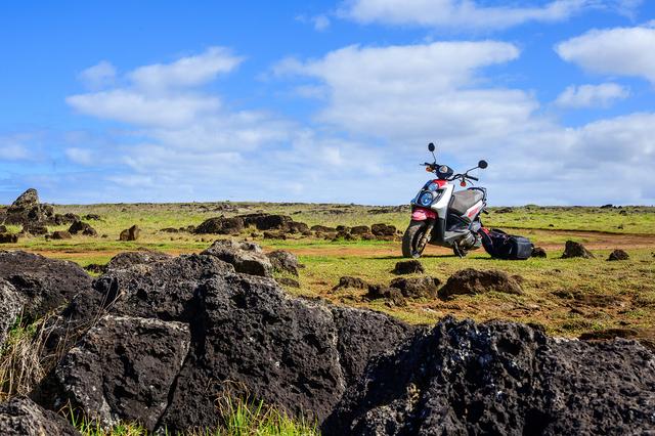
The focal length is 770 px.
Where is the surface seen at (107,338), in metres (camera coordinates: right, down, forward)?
(-1.50, 0.82, 5.25)

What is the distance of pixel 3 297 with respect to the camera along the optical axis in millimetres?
6215

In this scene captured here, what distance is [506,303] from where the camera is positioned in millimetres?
12133

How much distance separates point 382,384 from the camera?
3859 millimetres

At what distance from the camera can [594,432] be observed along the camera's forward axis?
10.2 ft

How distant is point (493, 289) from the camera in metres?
12.9

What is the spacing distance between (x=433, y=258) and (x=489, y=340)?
52.8 ft

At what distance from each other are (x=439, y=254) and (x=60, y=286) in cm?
1444

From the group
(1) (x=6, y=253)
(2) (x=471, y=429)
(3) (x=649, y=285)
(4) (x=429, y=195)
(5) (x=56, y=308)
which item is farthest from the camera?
(4) (x=429, y=195)

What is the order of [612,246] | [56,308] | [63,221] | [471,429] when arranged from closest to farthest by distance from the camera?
[471,429] < [56,308] < [612,246] < [63,221]

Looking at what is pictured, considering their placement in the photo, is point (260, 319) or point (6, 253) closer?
point (260, 319)

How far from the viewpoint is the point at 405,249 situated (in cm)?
1897

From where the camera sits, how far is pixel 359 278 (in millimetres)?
13922

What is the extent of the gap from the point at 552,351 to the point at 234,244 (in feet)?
37.7

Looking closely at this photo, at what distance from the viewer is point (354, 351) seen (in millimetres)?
5469

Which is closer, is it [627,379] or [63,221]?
[627,379]

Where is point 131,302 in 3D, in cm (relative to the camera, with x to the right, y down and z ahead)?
(-151, 65, 596)

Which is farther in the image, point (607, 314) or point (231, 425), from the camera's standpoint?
point (607, 314)

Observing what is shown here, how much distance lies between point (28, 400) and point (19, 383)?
6.68ft

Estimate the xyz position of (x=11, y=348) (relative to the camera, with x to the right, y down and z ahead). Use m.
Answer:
(-2.58, 1.07, 6.31)

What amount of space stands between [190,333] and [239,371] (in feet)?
1.65

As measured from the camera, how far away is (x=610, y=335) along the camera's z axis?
9328 mm

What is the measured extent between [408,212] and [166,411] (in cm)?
5826
